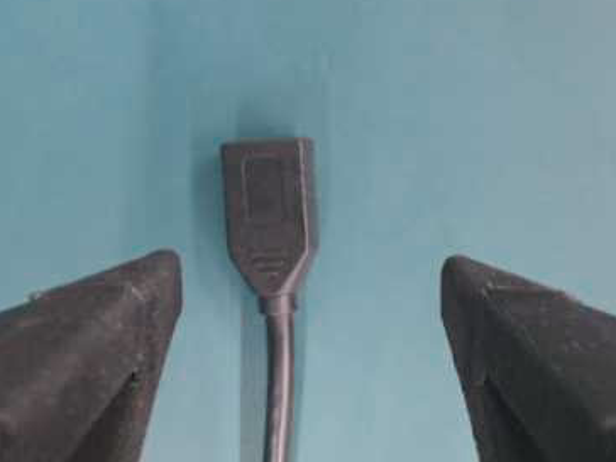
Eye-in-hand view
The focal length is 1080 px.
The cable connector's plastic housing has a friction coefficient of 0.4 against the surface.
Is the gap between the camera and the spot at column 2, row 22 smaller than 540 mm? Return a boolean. True
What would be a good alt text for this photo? A dark cable connector lies on a blue-green surface between two dark gripper fingers.
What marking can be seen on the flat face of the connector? It has a rectangular outline on its face, with short lines below it near the cable.
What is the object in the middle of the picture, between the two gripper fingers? A dark cable connector
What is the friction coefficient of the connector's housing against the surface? 0.4
